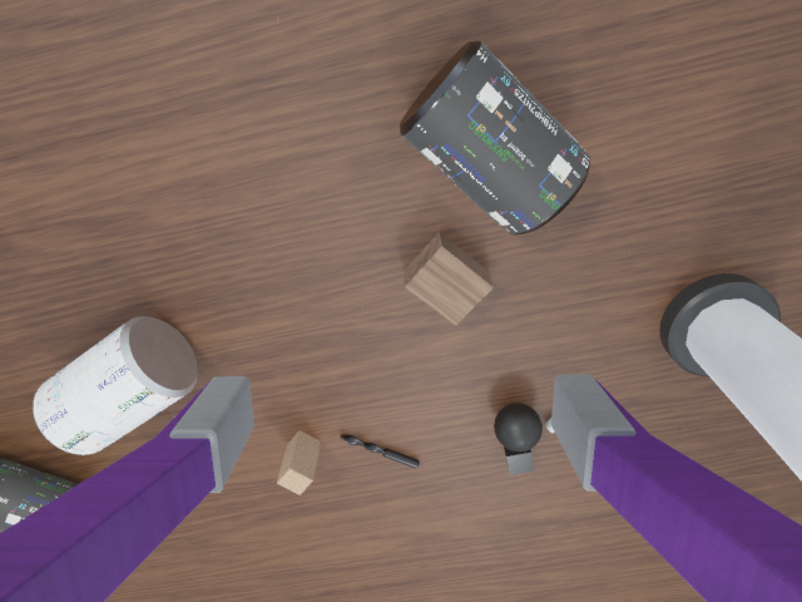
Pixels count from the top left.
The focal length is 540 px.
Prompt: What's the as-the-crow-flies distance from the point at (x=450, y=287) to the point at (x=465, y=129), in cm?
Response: 12.9 cm.

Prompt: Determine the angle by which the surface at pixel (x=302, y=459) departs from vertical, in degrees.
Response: 0°.

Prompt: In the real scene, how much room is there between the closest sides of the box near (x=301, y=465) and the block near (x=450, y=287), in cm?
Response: 18.9 cm.

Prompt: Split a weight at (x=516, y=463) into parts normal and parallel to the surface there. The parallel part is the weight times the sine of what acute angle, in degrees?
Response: 0°.

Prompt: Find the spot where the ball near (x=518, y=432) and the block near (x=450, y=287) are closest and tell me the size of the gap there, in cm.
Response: 10.5 cm.

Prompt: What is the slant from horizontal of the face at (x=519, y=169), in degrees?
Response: 0°.

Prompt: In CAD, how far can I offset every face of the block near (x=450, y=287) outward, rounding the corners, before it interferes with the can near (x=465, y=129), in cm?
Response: 3.9 cm.

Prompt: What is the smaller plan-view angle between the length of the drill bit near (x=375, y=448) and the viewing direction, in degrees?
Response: 65°.

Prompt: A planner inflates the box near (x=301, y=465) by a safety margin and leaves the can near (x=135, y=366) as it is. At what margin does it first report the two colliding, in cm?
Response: 10.6 cm.

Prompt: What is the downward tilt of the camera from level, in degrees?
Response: 64°.

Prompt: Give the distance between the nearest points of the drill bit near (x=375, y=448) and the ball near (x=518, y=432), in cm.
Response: 8.4 cm.

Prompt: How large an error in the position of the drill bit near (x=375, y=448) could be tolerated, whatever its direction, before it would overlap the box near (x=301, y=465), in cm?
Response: 2.0 cm.

